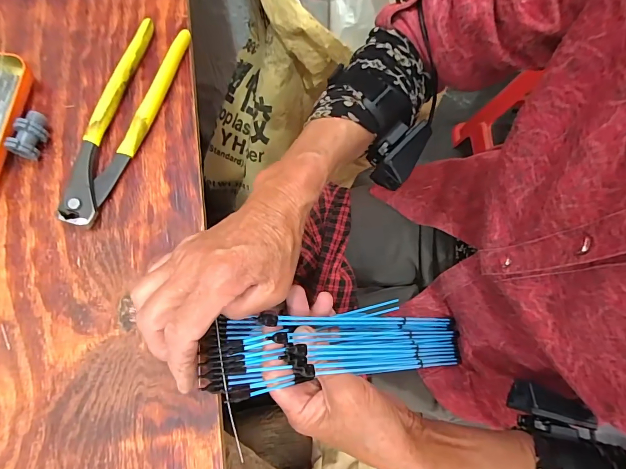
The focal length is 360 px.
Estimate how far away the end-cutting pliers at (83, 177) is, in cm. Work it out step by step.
Opposite edges: (184, 29), (84, 228)
True size across the line of sight ~ 19.4 cm
Apparent size = sqrt((184 - 84)**2 + (228 - 29)**2) = 223 px
Depth = focal length * true size / apparent size = 360 * 19.4 / 223 = 31.3 cm
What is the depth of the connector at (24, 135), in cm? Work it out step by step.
Opposite edges: (40, 112), (19, 157)
True size across the line of sight ~ 4.2 cm
Apparent size = sqrt((40 - 19)**2 + (157 - 112)**2) = 50 px
Depth = focal length * true size / apparent size = 360 * 4.2 / 50 = 30.2 cm
